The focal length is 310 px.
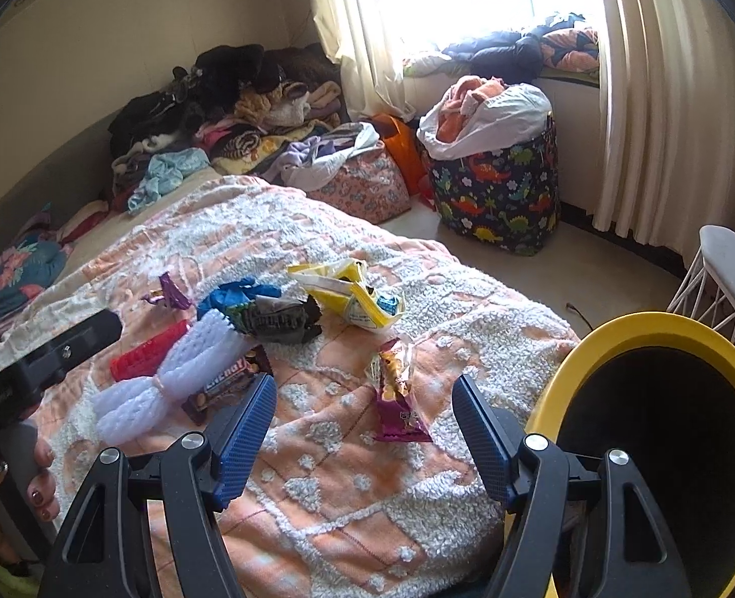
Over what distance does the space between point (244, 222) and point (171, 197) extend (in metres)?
0.786

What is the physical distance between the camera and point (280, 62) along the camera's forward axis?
129.4cm

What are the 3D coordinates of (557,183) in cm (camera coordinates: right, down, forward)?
(71.3, -43.6, 94.6)

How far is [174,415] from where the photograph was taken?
0.200m

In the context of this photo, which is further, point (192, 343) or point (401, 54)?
point (401, 54)

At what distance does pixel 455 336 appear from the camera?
0.214m

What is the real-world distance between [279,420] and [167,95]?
1906mm

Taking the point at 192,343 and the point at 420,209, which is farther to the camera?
the point at 420,209

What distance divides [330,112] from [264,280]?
1596 millimetres

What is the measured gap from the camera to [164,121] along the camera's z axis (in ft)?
3.808

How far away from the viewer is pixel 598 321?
768 millimetres

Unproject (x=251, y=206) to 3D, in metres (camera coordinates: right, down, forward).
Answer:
(-0.203, -0.163, 0.501)

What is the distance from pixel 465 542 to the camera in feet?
0.433

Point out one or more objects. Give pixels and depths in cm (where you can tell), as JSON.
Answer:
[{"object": "pink snack wrapper", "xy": [397, 399], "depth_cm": 16.0}, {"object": "dinosaur-print basket", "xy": [498, 192], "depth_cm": 91.4}, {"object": "yellow bin", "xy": [619, 334], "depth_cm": 16.5}, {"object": "white stool", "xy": [730, 273]}, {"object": "curtains", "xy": [670, 111]}]

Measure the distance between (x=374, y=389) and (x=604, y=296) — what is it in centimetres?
103.0

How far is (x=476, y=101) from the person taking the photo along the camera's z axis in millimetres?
789

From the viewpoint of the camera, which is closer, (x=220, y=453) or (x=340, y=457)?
(x=220, y=453)

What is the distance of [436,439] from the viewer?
0.558ft
